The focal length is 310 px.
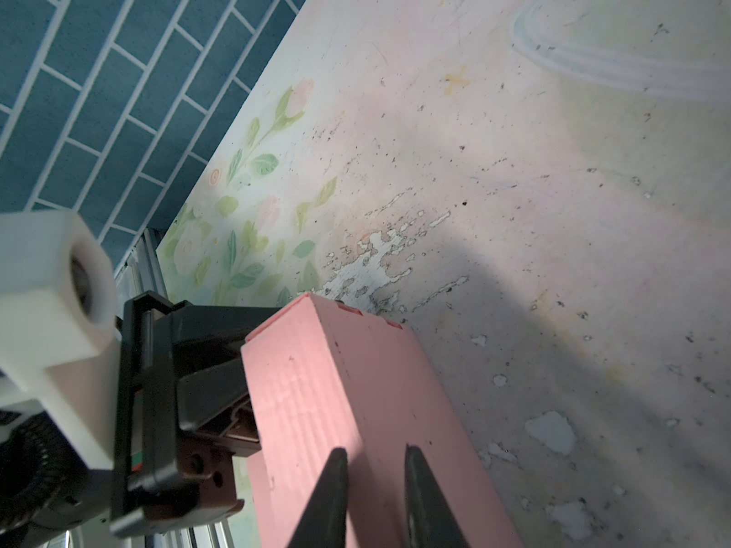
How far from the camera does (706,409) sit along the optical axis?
12.4cm

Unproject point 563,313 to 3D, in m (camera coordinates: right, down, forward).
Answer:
(0.106, 0.020, 0.162)

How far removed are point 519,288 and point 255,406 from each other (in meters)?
0.15

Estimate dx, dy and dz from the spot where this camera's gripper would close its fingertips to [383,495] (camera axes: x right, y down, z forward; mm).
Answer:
(4, 10, 1)

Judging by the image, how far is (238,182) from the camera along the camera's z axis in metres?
0.39

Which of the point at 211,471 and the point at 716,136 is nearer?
the point at 211,471

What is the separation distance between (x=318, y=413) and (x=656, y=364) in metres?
0.15

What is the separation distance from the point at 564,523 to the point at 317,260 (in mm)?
228

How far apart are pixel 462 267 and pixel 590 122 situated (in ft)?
0.35

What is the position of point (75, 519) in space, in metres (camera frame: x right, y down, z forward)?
(-0.130, 0.103, 0.137)

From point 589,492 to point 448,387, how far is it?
77mm

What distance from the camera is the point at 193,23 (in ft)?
1.36

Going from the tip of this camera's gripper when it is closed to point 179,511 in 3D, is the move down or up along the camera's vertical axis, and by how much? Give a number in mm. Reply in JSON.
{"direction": "down", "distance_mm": 33}

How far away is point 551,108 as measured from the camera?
19.5cm

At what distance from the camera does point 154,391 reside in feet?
0.43

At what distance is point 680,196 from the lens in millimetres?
148

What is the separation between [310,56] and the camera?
1.215 ft

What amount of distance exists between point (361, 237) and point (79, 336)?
0.630 feet

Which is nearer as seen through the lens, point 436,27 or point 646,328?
point 646,328

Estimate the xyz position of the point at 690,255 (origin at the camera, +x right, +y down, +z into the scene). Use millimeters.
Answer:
(151, -8, 140)

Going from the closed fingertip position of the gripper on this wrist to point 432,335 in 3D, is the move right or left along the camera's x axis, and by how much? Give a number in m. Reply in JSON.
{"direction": "right", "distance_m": 0.043}

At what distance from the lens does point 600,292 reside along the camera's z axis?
15.6 centimetres

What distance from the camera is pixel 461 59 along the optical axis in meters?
0.25

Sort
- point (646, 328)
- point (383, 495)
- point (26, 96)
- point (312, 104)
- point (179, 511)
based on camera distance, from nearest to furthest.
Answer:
point (383, 495) → point (179, 511) → point (646, 328) → point (312, 104) → point (26, 96)

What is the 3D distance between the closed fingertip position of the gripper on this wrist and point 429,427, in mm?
59

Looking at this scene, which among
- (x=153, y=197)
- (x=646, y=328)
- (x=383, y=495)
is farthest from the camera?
(x=153, y=197)

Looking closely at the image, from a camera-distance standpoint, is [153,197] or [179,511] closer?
[179,511]
